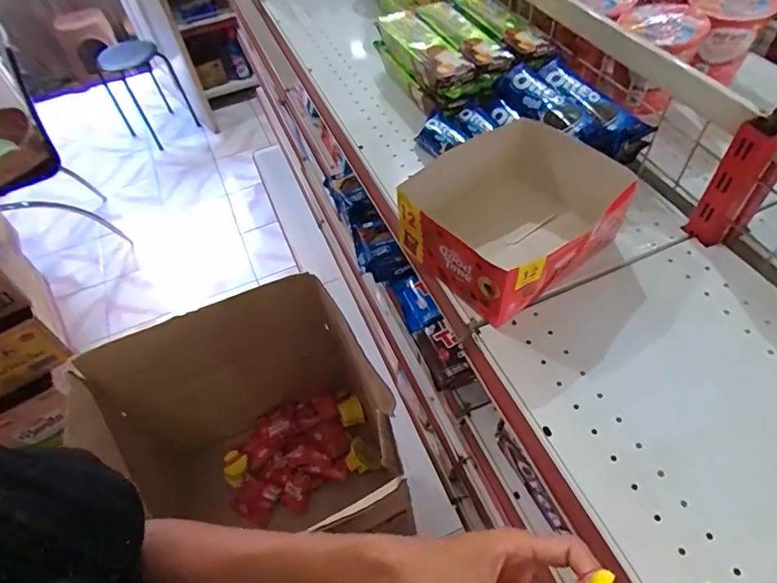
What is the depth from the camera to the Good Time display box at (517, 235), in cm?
52.7
